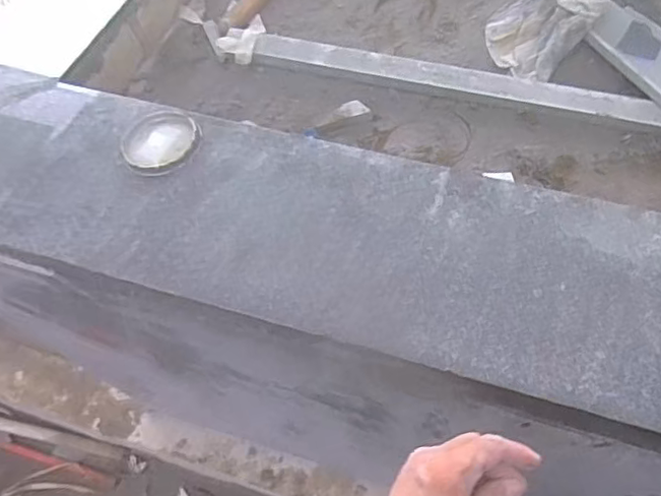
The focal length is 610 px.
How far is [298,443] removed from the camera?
4.874 ft

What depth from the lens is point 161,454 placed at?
1.743 meters

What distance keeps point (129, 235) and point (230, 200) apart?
111 millimetres

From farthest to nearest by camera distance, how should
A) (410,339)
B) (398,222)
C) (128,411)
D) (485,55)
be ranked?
(128,411) → (485,55) → (398,222) → (410,339)

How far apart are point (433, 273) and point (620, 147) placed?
388mm

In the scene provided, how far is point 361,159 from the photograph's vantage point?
700mm

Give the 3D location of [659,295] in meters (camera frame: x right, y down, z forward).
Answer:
(0.317, 0.046, 0.541)

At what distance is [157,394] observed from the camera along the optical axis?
1578 millimetres

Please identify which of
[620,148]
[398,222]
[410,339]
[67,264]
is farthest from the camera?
[620,148]

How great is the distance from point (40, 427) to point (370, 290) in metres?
1.740

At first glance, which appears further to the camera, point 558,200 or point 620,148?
point 620,148

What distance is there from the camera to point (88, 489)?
1953 millimetres

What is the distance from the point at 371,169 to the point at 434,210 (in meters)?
0.093

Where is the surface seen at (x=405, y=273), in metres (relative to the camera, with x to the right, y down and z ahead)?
(0.078, 0.026, 0.612)

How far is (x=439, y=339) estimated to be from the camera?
567 millimetres

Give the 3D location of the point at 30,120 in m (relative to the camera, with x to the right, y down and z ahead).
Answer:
(-0.362, -0.160, 0.834)

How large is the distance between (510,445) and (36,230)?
1.873 feet

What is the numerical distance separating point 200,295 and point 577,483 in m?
1.116

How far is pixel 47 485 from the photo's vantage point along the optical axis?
197.1 cm

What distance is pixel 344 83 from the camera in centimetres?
91.3

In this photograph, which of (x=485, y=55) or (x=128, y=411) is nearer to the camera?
(x=485, y=55)

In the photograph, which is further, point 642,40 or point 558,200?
point 642,40

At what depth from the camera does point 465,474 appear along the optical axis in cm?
41.1
